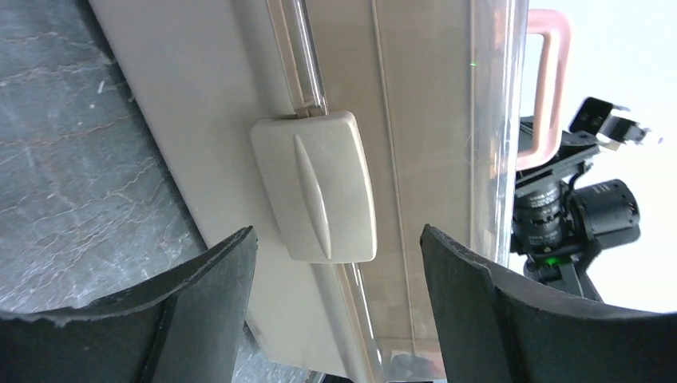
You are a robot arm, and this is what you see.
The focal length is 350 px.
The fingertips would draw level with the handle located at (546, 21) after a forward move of 15.9 centimetres.
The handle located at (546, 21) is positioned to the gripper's right.
